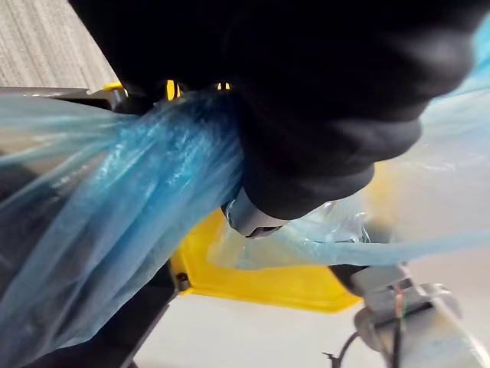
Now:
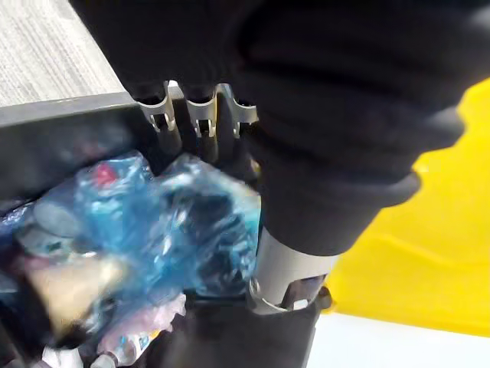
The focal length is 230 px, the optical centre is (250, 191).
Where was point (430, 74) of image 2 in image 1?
on the gripper
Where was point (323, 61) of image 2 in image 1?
on the gripper
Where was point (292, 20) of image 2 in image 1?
on the gripper
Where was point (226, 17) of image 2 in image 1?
on the gripper
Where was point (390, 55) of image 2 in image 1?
on the gripper
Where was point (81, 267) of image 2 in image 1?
out of view
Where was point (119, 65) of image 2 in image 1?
on the gripper
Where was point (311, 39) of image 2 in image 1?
on the gripper
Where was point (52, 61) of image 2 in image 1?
out of view
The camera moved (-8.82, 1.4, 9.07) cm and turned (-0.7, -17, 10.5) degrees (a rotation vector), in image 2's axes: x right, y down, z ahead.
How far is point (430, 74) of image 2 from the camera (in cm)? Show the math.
Match in image 1: it moves with the camera, so can't triangulate
Depth ≈ 4.6 cm
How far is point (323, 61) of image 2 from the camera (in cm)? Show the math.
Match in image 1: it moves with the camera, so can't triangulate
Depth ≈ 4.7 cm
